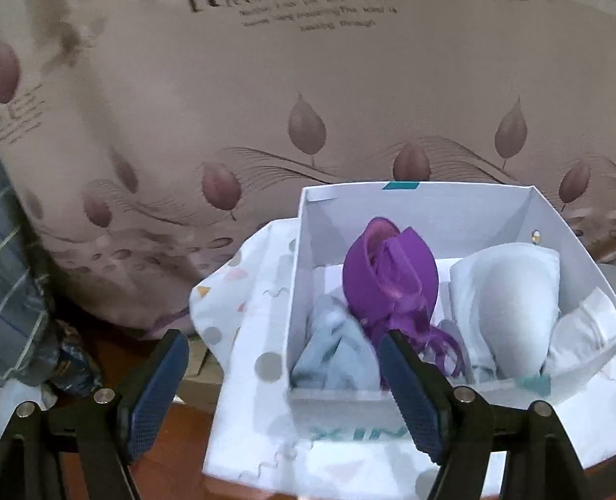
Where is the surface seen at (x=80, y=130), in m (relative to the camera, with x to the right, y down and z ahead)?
(-0.365, -0.198, 0.363)

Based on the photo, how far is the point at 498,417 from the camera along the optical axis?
0.211 feet

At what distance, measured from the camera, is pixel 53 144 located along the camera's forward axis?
37.0 cm

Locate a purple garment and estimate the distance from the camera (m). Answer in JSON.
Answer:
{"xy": [389, 278], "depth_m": 0.214}

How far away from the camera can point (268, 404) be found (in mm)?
253

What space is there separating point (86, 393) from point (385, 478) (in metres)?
0.936

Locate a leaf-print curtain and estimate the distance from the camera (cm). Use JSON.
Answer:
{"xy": [285, 67], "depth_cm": 32.8}

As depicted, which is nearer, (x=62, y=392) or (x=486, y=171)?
(x=486, y=171)

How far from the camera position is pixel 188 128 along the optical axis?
38.3 cm

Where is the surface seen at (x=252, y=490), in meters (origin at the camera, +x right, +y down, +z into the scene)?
(-0.041, 0.199, 0.189)

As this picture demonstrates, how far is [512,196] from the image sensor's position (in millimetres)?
307

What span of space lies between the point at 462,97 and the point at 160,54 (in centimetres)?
39.9

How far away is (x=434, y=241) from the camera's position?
1.184 ft

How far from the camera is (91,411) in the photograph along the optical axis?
5.7 cm

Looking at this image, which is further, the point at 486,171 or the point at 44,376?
the point at 44,376

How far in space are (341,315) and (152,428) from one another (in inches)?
5.38

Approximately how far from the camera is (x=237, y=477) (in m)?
0.198

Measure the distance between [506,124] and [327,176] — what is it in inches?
11.11

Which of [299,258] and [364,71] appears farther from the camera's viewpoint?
[364,71]

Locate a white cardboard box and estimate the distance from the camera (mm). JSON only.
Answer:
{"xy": [457, 214], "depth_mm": 332}

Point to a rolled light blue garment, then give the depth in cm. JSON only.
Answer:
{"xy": [335, 352], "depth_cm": 17.0}
